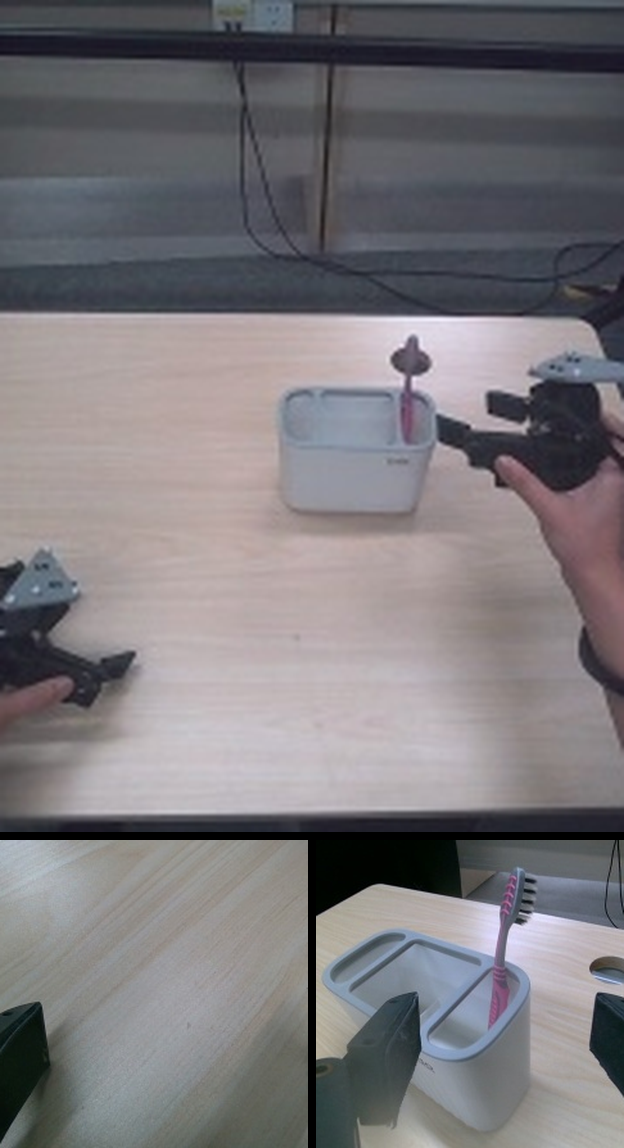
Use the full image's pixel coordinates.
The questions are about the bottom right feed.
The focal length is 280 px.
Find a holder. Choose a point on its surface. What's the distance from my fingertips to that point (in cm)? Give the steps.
Where the fingertips would meet: at (503, 1009), depth ≈ 11.2 cm
Holder: at (466, 1062), depth ≈ 13.6 cm
Ahead = object depth - fingertip depth = 13.6 - 11.2 = 2.4 cm
Right of the fingertips ≈ -1.6 cm
Down from the fingertips ≈ 2.7 cm
Total distance = √(ahead² + right² + down²) = √(2.4² + (-1.6)² + 2.7²) = 4.0 cm
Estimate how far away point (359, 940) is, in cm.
46.3
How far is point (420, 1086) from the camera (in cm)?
23.7
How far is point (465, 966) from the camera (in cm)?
20.5
